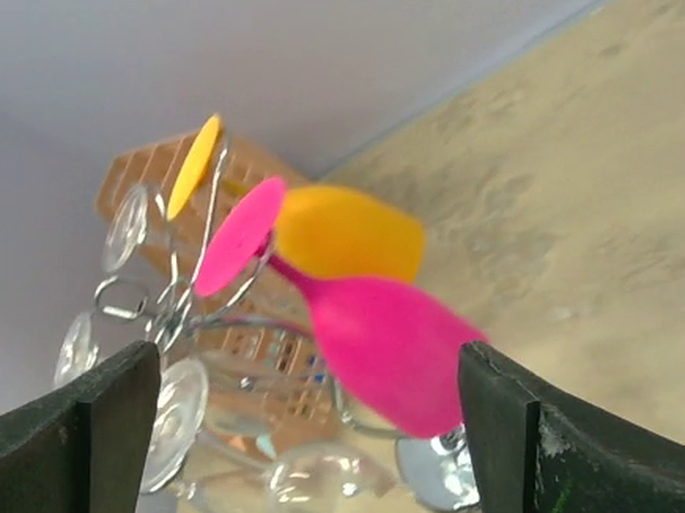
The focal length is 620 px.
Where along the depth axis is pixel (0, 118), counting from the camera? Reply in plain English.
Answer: The depth is 93.0cm.
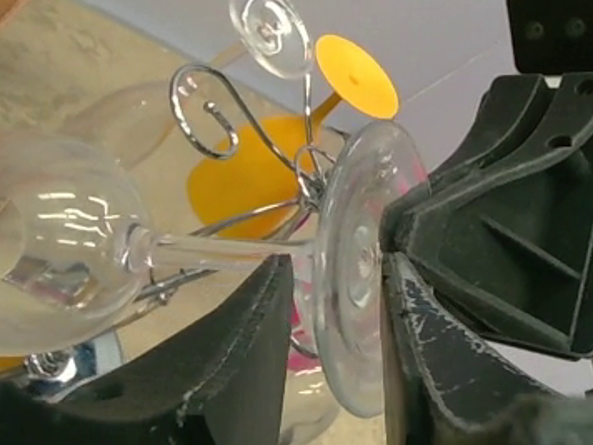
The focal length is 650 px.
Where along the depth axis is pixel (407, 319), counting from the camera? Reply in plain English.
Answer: The depth is 10.3cm.
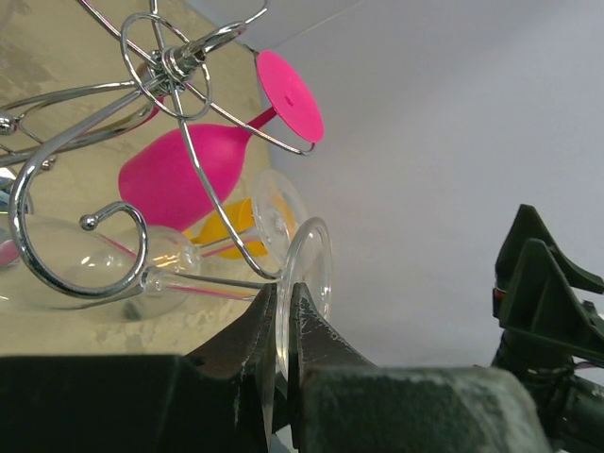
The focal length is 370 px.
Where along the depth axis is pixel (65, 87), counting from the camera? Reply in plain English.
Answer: The depth is 47.4cm.
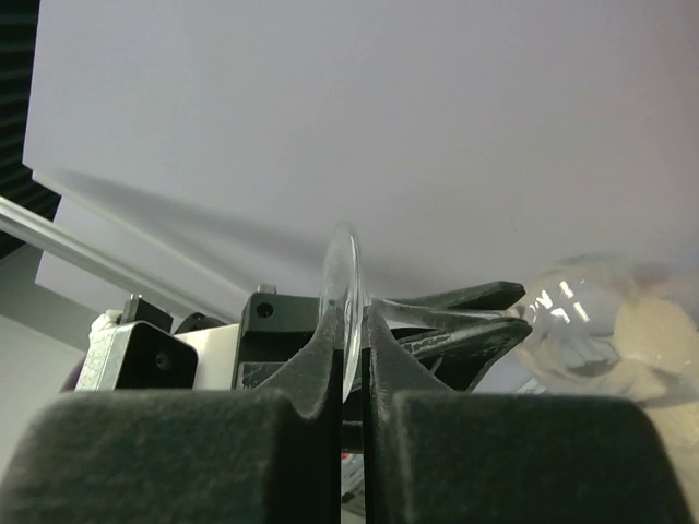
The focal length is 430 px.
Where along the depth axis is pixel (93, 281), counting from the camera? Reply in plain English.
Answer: The depth is 89.8cm.
